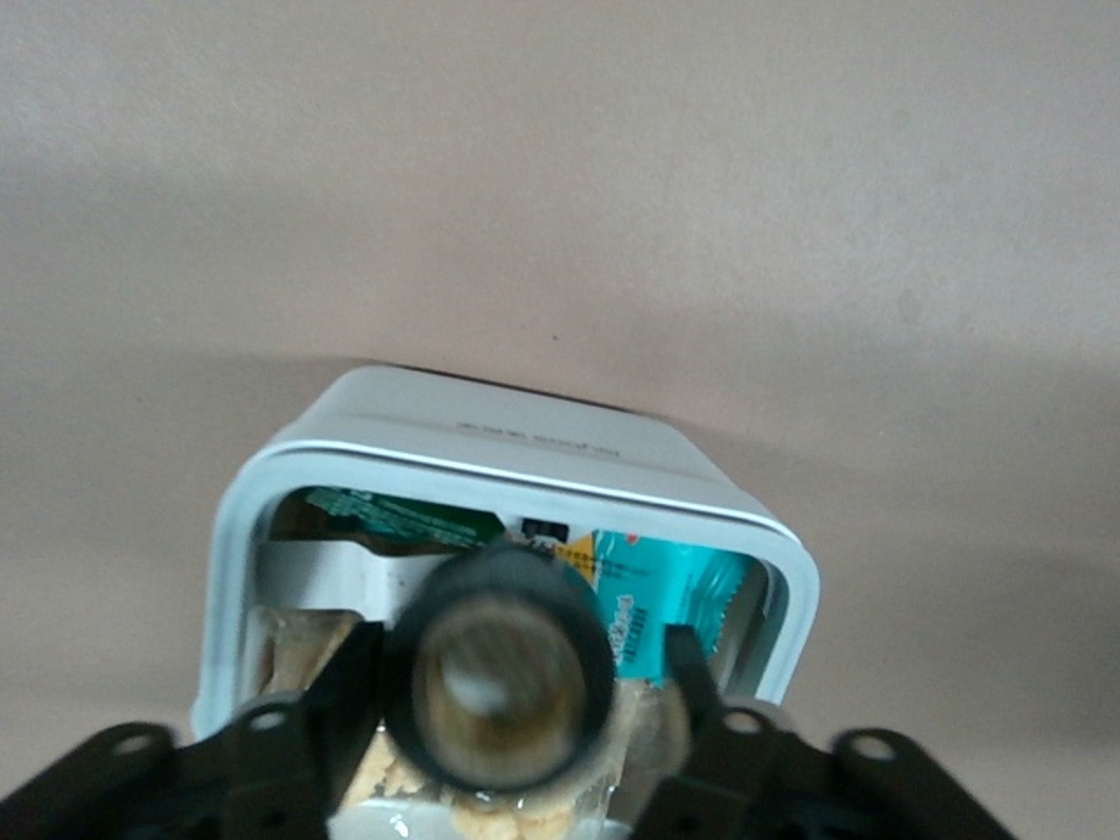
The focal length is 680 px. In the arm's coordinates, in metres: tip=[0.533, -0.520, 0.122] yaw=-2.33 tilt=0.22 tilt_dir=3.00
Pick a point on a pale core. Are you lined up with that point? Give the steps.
Pale core: pixel (499, 667)
Going straight down, the gripper lands at: (522, 684)
Gap right in the image ≈ -0.005 m
Gap up in the image ≈ 0.016 m
Image right, in the arm's axes = (cos(yaw), sin(yaw)) = (cos(-2.33), sin(-2.33)) = (-0.688, -0.725)
Image up, in the arm's axes = (-sin(yaw), cos(yaw)) = (0.725, -0.688)
Move = gap right * image right + gap up * image up = -0.005 * (-0.688, -0.725) + 0.016 * (0.725, -0.688) = (0.015, -0.007) m
Goal = tip + move = (0.533, -0.520) + (0.015, -0.007) = (0.548, -0.527) m
Length of the move = sqrt(0.015^2 + (-0.007)^2) = 0.017 m
Lined up (within 0.02 m)? 0.017 < 0.02, so yes
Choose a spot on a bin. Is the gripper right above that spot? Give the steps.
Bin: pixel (506, 459)
Going straight down, the gripper lands at: (522, 684)
Gap right in the image ≈ -0.001 m
Gap up in the image ≈ 0.052 m
Image right, in the arm's axes = (cos(yaw), sin(yaw)) = (cos(-2.33), sin(-2.33)) = (-0.688, -0.725)
Image up, in the arm's axes = (-sin(yaw), cos(yaw)) = (0.725, -0.688)
Move = gap right * image right + gap up * image up = -0.001 * (-0.688, -0.725) + 0.052 * (0.725, -0.688) = (0.038, -0.035) m
Goal = tip + move = (0.533, -0.520) + (0.038, -0.035) = (0.571, -0.555) m
Length of the move = sqrt(0.038^2 + (-0.035)^2) = 0.052 m
Lined up (within 0.02 m)? 0.052 >= 0.02, so no
